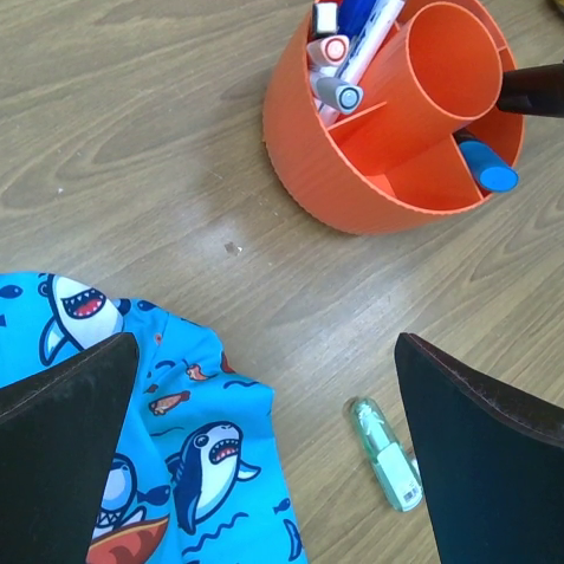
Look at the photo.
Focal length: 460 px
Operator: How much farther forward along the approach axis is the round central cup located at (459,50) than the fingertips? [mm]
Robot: 185
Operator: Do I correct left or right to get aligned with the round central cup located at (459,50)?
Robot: right
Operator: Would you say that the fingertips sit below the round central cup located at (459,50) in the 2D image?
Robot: yes
